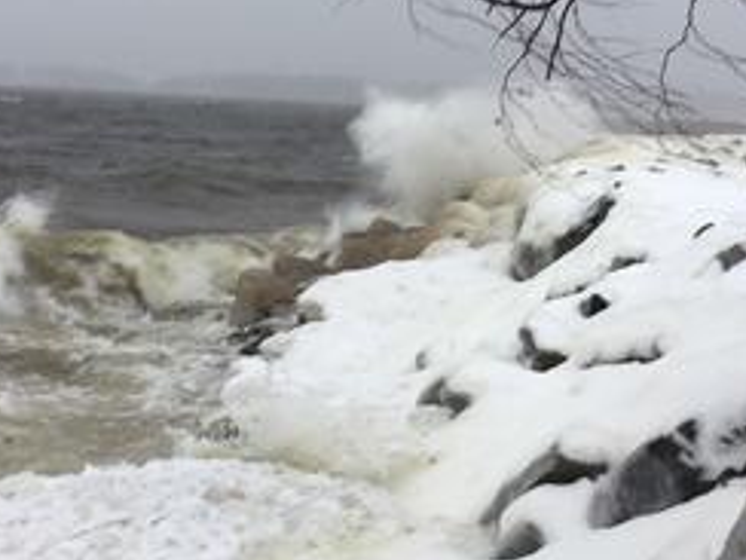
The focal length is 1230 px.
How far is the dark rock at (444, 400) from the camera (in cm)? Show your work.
Edge pixels: (422, 390), (470, 406)
Real size ≈ 34.6 cm
Size in the image = √((470 - 422)² + (406 - 390)²) = 51 px
Depth = focal length · real size / size in the image = 1230 · 34.6 / 51 = 834.5 cm
